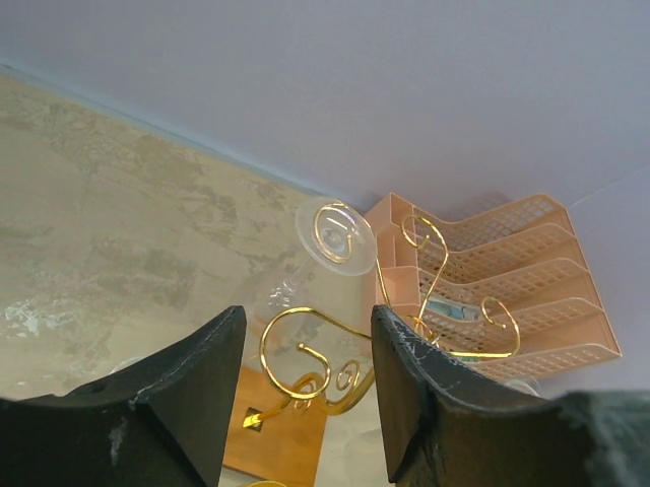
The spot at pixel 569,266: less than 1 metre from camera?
yes
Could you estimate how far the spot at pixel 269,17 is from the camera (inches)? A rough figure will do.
21 inches
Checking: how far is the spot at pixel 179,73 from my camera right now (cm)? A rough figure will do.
61 centimetres
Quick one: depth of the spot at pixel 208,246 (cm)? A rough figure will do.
62 centimetres
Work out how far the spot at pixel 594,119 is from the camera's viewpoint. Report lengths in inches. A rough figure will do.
28 inches
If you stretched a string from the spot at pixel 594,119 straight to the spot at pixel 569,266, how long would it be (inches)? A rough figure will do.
11 inches
